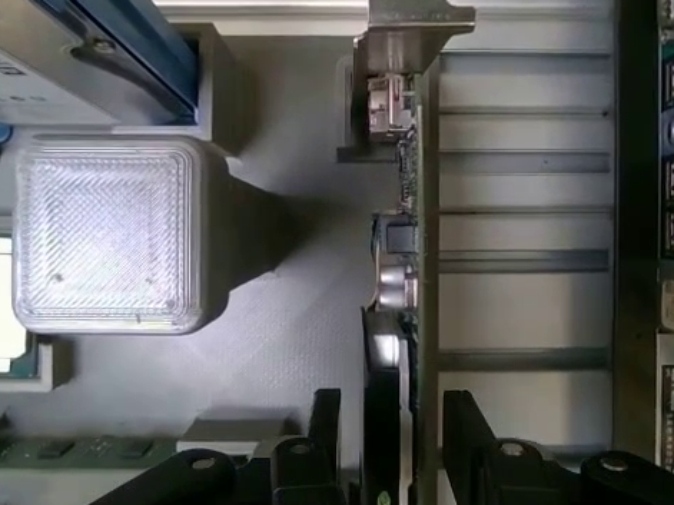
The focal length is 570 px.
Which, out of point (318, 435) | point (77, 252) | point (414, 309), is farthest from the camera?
point (414, 309)

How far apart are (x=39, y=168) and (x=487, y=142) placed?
0.176 metres

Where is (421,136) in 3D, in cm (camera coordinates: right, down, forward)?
(2.1, -2.9, 13.9)

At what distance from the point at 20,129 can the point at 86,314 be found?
16.9 centimetres

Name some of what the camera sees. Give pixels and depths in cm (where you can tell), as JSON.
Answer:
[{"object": "gpu", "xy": [424, 200]}, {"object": "grey holder", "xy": [239, 431], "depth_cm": 20.9}, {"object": "computer case", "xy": [640, 170], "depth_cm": 19.8}]

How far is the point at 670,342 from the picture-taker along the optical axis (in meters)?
0.202

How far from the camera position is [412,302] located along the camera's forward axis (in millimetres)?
149

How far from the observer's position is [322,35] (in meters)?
0.219

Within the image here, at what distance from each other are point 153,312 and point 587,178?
19.1cm

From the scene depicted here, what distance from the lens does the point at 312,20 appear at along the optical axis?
22.0 cm

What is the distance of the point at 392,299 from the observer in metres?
0.152

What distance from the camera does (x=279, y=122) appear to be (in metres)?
0.216

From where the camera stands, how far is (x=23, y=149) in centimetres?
8.1

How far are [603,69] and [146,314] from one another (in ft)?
0.678

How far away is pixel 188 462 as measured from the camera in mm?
105

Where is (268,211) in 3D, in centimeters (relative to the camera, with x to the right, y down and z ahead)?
(-2.5, -1.5, 20.5)

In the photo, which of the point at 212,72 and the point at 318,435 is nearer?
the point at 318,435

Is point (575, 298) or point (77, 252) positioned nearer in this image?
point (77, 252)
